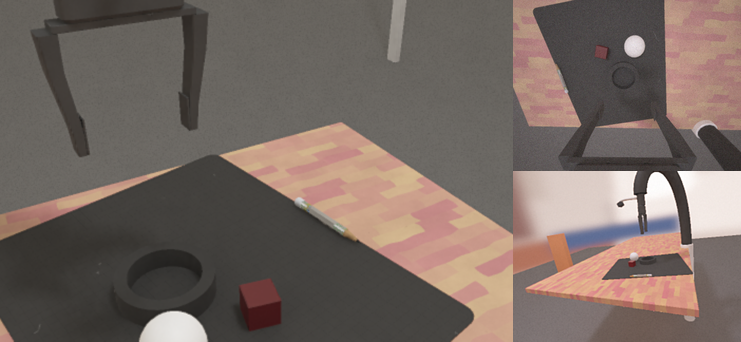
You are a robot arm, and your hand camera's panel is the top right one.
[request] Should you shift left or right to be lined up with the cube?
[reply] Relative to the end effector, the cube falls on the left.
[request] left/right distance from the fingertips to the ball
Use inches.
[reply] The TCP must translate sideways to align with the ball, by 0.7 inches right.
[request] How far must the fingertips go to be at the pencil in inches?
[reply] Distance from the fingertips to the pencil: 10.7 inches.
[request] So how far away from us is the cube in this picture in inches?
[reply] The cube sits 11.9 inches from the camera.
